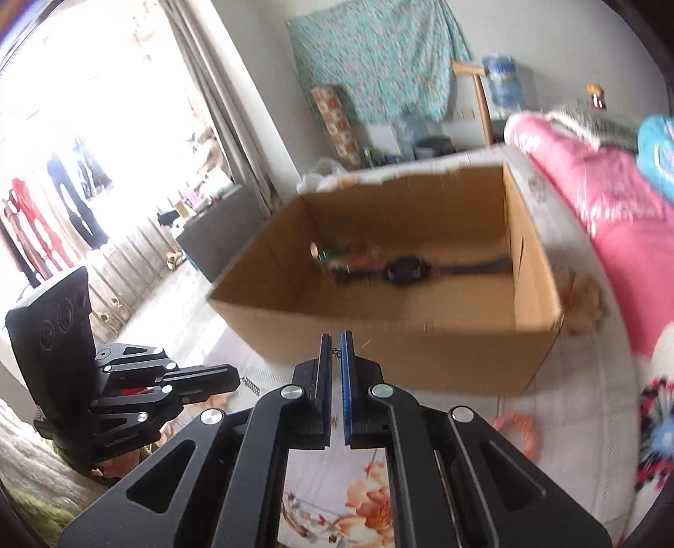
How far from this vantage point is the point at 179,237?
4.550 ft

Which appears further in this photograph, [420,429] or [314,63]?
[314,63]

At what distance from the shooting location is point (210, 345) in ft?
1.260

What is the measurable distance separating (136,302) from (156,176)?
1246mm

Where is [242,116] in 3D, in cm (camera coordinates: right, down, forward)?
(-67.3, -119.3, 154.6)

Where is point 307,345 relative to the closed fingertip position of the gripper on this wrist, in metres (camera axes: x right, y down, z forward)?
(-0.025, 0.023, 0.095)

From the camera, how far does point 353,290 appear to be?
35.3 centimetres

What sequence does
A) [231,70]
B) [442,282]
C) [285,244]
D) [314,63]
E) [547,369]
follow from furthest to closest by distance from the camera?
1. [314,63]
2. [231,70]
3. [285,244]
4. [442,282]
5. [547,369]

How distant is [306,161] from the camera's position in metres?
1.862

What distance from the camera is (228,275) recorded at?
0.290m

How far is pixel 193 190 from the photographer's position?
5.413ft

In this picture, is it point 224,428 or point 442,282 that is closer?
point 224,428

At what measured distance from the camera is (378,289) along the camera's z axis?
0.336m

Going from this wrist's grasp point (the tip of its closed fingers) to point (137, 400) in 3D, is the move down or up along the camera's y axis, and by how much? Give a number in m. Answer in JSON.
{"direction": "down", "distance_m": 0.044}

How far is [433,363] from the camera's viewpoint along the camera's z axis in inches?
6.57

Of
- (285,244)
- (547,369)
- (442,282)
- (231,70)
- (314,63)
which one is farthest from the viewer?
(314,63)

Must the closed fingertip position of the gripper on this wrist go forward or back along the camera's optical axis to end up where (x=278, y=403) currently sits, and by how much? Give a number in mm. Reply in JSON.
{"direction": "back", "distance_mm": 52}

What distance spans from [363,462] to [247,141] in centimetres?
198.0

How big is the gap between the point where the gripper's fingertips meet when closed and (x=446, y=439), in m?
0.074

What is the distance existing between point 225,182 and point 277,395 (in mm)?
1858

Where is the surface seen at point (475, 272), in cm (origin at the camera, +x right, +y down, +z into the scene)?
(17.3, -0.9, 28.3)

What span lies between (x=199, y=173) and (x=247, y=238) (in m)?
0.826

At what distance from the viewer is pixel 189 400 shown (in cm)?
14.9

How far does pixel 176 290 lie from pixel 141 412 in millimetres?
2043

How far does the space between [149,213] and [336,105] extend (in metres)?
1.973

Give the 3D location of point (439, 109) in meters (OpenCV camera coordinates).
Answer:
(0.807, -1.289, 1.546)

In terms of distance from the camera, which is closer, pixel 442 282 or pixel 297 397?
pixel 297 397
